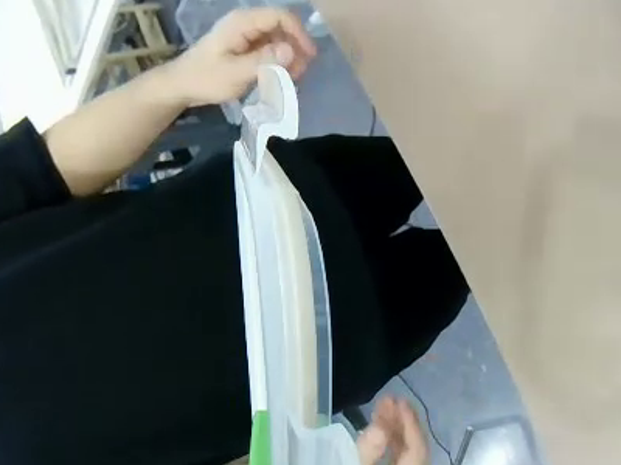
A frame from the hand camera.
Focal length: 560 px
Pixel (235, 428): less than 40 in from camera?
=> yes
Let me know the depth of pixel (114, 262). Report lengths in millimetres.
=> Close to 490 mm.
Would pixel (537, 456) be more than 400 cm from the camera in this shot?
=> no
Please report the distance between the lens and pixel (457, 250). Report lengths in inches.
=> Its depth is about 19.9 in.
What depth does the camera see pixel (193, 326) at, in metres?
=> It's about 0.500 m away.
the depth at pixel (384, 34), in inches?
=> 19.3 in from the camera.
